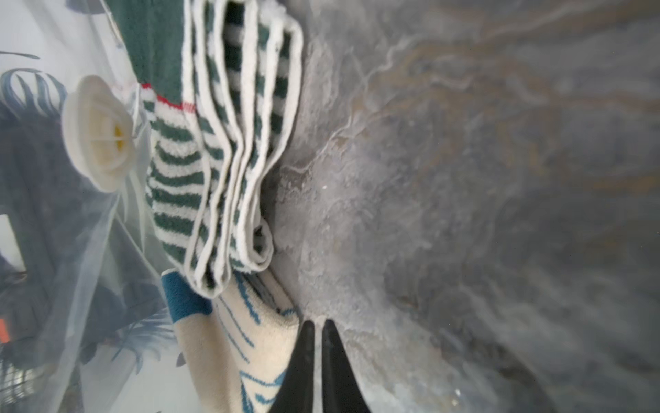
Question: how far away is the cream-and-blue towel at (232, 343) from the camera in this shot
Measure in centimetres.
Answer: 20.2 centimetres

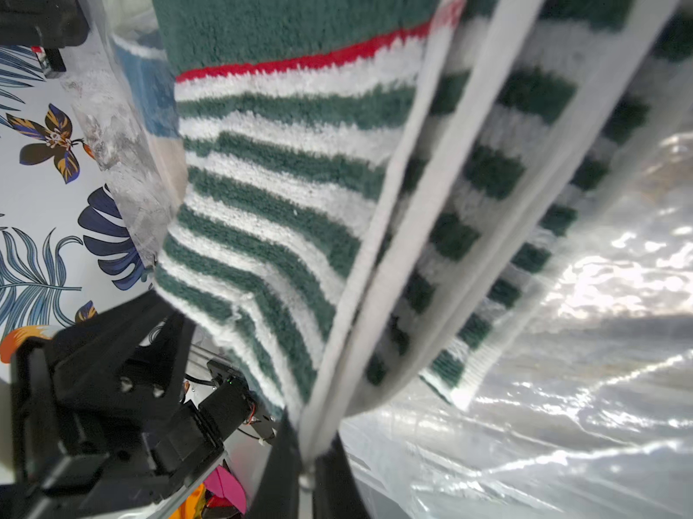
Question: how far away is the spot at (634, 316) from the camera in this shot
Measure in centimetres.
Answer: 14.3 centimetres

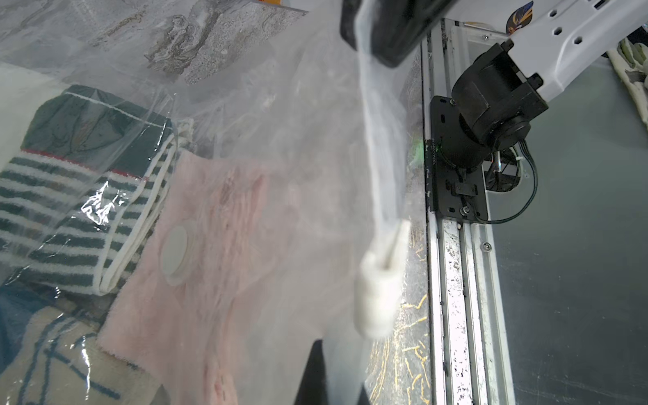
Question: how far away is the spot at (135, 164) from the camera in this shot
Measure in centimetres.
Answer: 32.7 centimetres

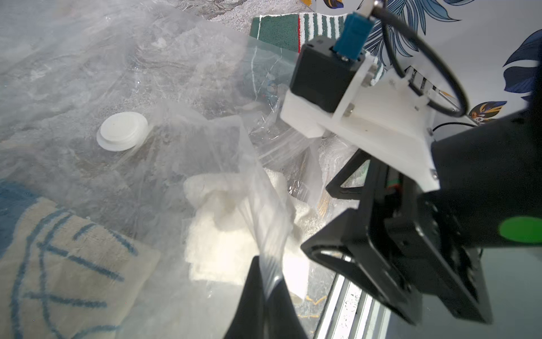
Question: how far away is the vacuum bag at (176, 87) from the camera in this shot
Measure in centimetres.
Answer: 28.0 centimetres

